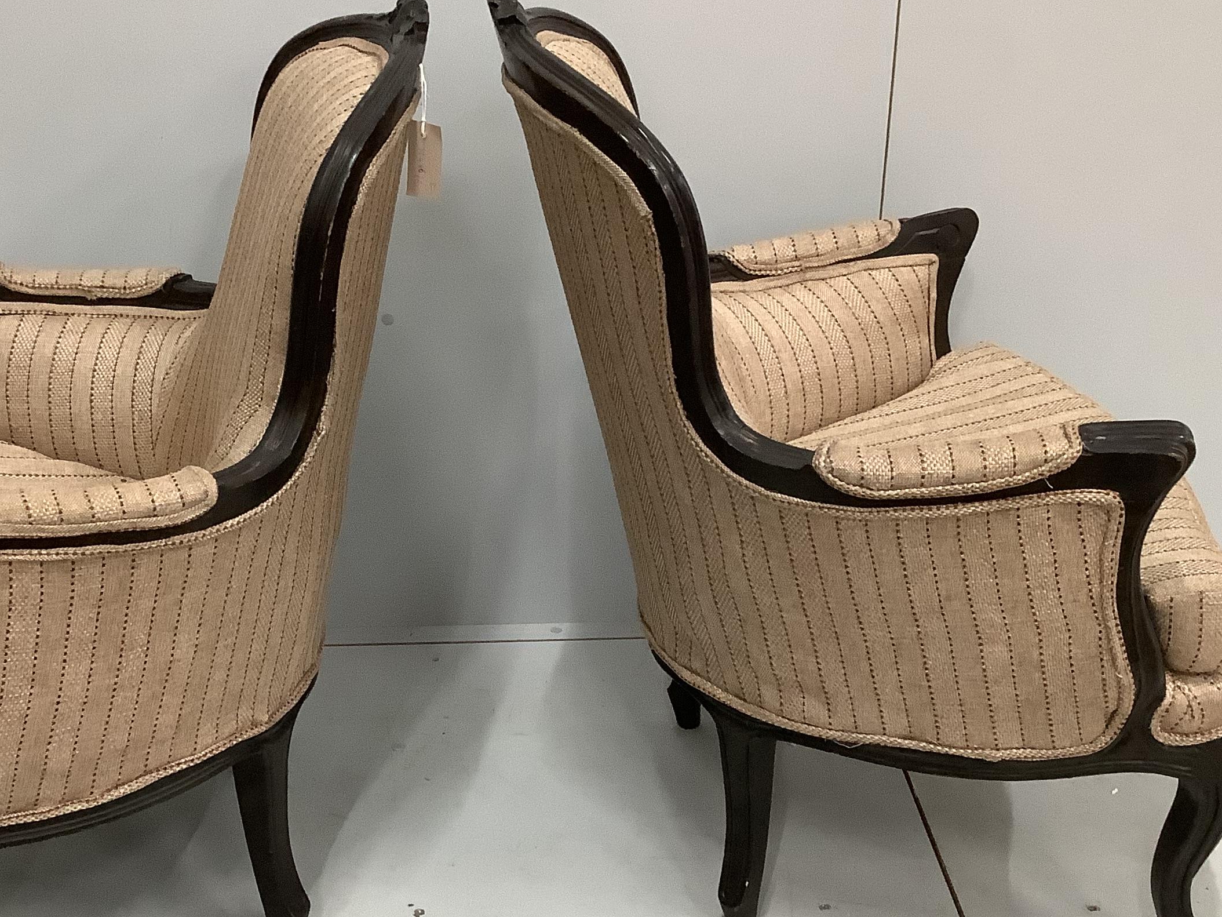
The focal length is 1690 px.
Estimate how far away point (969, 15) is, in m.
1.85
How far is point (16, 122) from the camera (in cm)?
188.5
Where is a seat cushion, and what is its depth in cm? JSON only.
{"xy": [1036, 443], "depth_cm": 134.0}
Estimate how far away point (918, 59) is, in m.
1.87
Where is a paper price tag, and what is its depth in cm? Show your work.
Location: (423, 148)
Opposite edges: (423, 66), (425, 199)
Size in the image = √((425 - 423)² + (199 - 66)²) = 133 px
Real size ≈ 12.3 cm
Distance = focal length × real size / size in the image = 1690 × 12.3 / 133 = 156.3 cm
